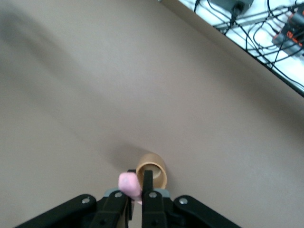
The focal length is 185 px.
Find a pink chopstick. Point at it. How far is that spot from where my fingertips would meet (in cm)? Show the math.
Where the fingertips would meet: pixel (140, 181), depth ≈ 16.4 cm
Pink chopstick: pixel (129, 185), depth ≈ 12.0 cm
Forward = object depth - fingertip depth = 12.0 - 16.4 = -4.4 cm
Right of the fingertips ≈ -0.5 cm
Down from the fingertips ≈ -1.3 cm
Total distance = √(forward² + right² + down²) = √((-4.4)² + (-0.5)² + (-1.3)²) = 4.6 cm
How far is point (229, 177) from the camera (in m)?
0.560
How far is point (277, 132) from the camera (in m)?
0.563
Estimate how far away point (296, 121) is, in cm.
56.3
